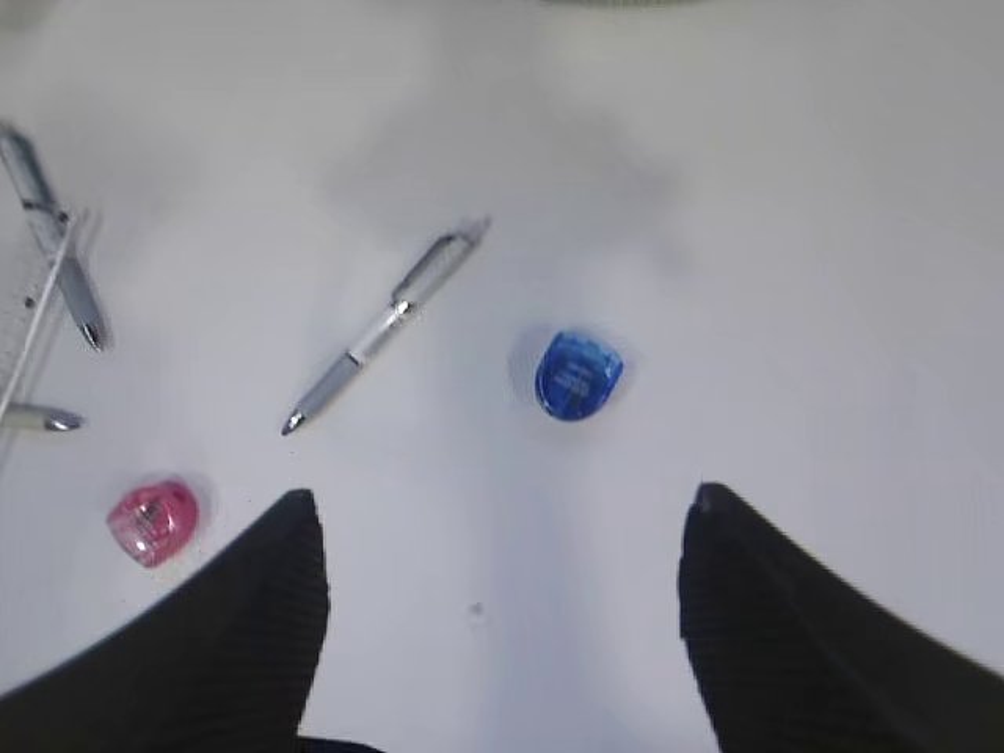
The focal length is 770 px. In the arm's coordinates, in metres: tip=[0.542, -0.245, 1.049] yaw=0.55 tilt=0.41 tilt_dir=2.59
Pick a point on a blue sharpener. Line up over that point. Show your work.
Blue sharpener: at (574, 374)
Spot straight below the gripper: (585, 369)
Offset right in the image: about -0.005 m
Offset up in the image: about -0.003 m
Image right, in the arm's axes = (cos(yaw), sin(yaw)) = (cos(0.55), sin(0.55)) = (0.853, 0.523)
Image up, in the arm's axes = (-sin(yaw), cos(yaw)) = (-0.523, 0.853)
Move = offset right * image right + offset up * image up = -0.005 * (0.853, 0.523) + (-0.003) * (-0.523, 0.853) = (-0.003, -0.005) m
New position = tip + move = (0.542, -0.245) + (-0.003, -0.005) = (0.539, -0.250) m
Length of the move = sqrt((-0.003)^2 + (-0.005)^2) = 0.006 m
Lined up before the move (within 0.02 m)? 0.006 < 0.02, so yes
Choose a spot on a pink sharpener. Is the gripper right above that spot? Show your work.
Pink sharpener: at (154, 521)
Spot straight below the gripper: (585, 369)
Offset right in the image: about -0.216 m
Offset up in the image: about -0.080 m
Image right, in the arm's axes = (cos(yaw), sin(yaw)) = (cos(0.55), sin(0.55)) = (0.853, 0.523)
Image up, in the arm's axes = (-sin(yaw), cos(yaw)) = (-0.523, 0.853)
Move = offset right * image right + offset up * image up = -0.216 * (0.853, 0.523) + (-0.080) * (-0.523, 0.853) = (-0.142, -0.181) m
New position = tip + move = (0.542, -0.245) + (-0.142, -0.181) = (0.400, -0.426) m
Length of the move = sqrt((-0.142)^2 + (-0.181)^2) = 0.230 m
Lined up (within 0.02 m)? 0.230 >= 0.02, so no
